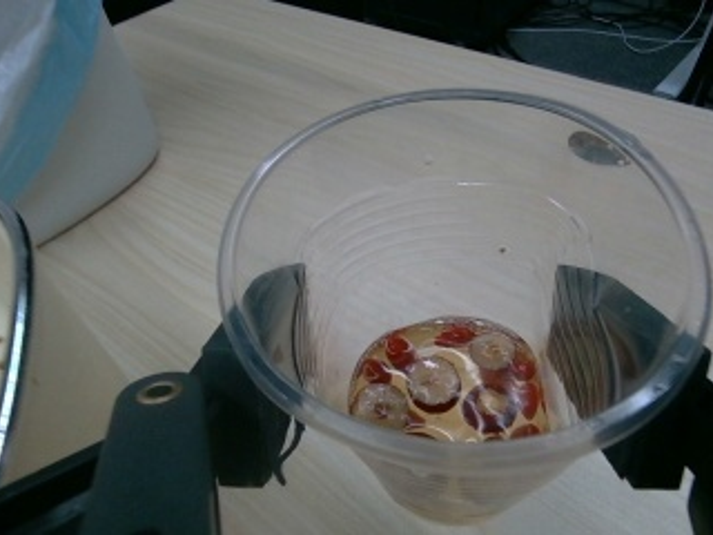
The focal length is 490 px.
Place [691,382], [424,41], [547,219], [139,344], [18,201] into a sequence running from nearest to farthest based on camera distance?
[691,382] → [547,219] → [139,344] → [18,201] → [424,41]

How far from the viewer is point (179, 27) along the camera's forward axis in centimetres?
55.6

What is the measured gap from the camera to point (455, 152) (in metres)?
0.129

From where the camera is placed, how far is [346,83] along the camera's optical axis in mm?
434

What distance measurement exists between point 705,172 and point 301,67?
34.7 centimetres

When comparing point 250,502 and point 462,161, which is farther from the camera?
point 250,502

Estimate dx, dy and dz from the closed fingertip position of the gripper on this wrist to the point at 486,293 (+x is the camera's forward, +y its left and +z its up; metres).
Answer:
(0.055, -0.030, -0.003)

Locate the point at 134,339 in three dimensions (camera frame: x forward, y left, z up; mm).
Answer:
(269, 119, -39)

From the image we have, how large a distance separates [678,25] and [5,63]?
222.8 cm

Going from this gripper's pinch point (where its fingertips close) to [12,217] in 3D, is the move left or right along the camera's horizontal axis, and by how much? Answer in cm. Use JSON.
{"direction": "left", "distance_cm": 11.6}

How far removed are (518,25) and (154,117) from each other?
186.6cm

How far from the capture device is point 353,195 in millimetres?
134

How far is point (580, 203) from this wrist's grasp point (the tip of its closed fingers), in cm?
4.4

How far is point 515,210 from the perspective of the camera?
0.139 meters

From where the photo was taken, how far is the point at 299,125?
1.296 feet

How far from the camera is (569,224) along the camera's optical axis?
4.80 inches

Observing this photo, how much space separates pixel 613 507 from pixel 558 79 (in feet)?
1.140

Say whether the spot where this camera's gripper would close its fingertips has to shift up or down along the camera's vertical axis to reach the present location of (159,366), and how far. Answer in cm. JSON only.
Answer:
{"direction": "down", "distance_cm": 4.5}

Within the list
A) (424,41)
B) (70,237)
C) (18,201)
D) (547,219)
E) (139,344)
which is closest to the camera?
(547,219)

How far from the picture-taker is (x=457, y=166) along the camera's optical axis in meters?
0.133

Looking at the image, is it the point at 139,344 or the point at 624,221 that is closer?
the point at 624,221

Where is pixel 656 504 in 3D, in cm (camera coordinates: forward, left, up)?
(18.5, -12.0, -9.5)

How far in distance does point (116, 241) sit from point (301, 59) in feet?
0.860

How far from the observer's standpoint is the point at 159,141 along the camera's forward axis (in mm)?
400

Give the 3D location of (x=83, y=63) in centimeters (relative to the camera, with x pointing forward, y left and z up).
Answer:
(28.0, 15.3, 11.5)

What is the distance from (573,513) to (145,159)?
0.351 m

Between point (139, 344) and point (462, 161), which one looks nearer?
point (462, 161)
